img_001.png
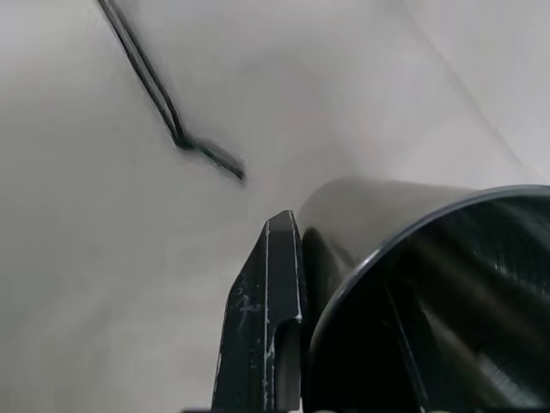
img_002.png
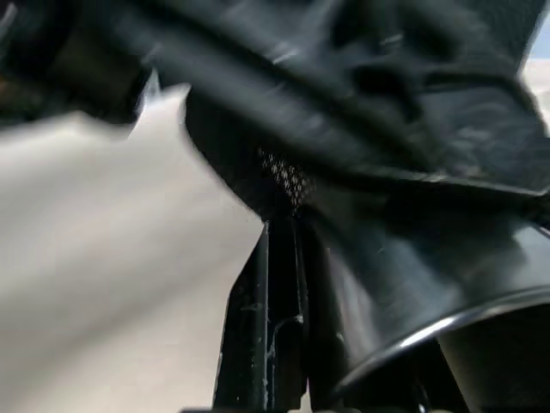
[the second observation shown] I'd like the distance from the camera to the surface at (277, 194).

It's roughly 0.103 meters from the lens.

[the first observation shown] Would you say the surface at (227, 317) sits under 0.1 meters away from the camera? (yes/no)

yes

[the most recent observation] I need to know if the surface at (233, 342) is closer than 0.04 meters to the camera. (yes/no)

no

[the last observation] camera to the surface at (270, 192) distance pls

Its depth is about 0.105 meters.

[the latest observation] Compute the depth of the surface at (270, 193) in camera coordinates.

The camera is 0.105 meters from the surface at (270, 193).

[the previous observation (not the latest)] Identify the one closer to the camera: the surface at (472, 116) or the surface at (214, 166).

The surface at (214, 166).

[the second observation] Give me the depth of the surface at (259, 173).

It's 0.104 meters away.

